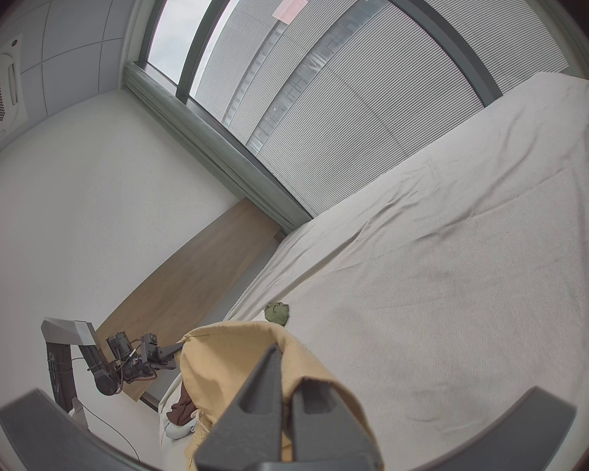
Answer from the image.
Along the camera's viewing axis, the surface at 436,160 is 51 centimeters out.
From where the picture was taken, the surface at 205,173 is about 140 centimeters away.
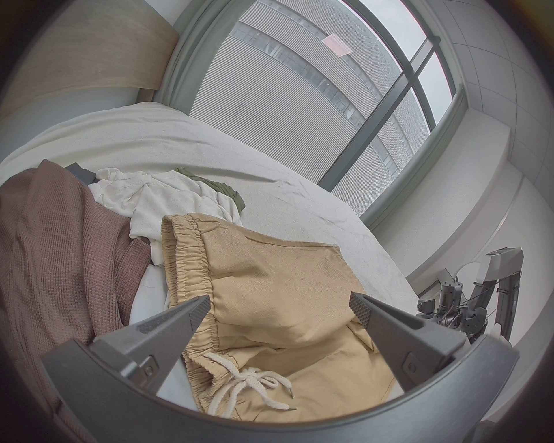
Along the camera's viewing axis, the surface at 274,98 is 92 centimeters out.
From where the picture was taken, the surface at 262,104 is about 93 centimeters away.
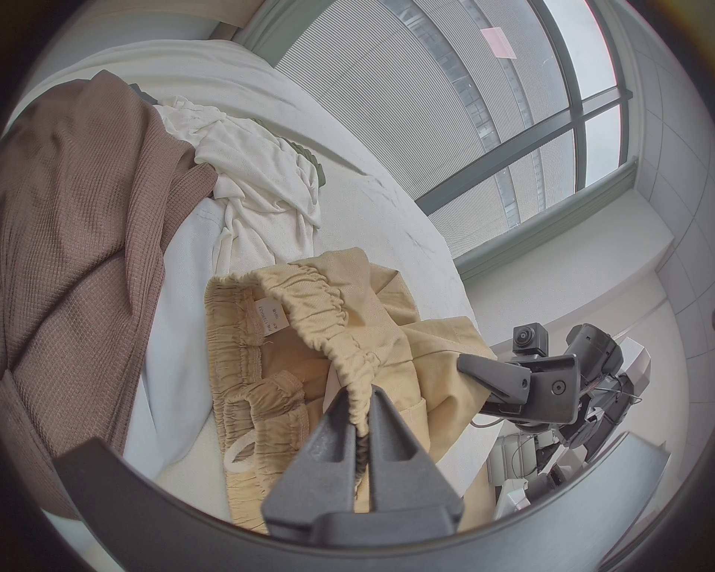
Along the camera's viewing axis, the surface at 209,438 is 9 centimeters out.
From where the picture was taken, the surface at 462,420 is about 10 centimeters away.
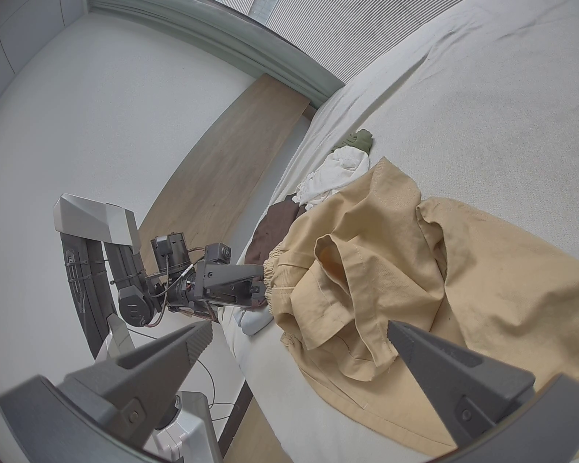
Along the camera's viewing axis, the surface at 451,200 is 14 centimeters out.
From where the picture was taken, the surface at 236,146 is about 95 centimeters away.
